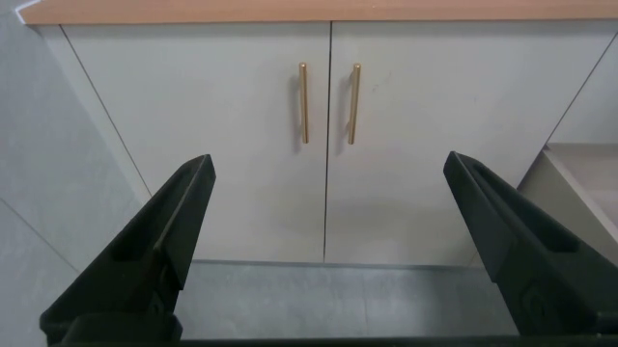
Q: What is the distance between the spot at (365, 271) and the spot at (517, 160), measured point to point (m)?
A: About 0.546 m.
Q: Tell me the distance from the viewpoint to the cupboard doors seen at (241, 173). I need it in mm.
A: Roughly 648 mm from the viewpoint.
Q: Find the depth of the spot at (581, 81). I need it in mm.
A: I'd estimate 471 mm.
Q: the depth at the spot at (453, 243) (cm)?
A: Looks like 79.0 cm.
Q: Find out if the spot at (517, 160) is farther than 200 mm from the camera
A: yes
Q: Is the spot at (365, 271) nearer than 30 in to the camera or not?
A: no
